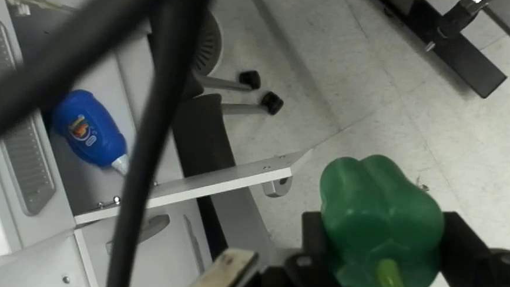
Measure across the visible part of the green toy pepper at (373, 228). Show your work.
True size ≈ 4.1 cm
Opposite edges: (325, 232), (444, 224)
Size in the image = √((444 - 325)² + (232 - 224)²) = 119 px
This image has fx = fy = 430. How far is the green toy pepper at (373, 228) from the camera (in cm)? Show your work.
Distance = focal length × true size / size in the image = 430 × 4.1 / 119 = 14.8 cm
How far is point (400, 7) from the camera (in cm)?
101.2
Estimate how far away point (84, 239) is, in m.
0.448
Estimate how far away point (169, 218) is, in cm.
59.6
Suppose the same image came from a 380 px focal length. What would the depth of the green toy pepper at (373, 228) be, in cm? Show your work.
Distance = focal length × true size / size in the image = 380 × 4.1 / 119 = 13.1 cm
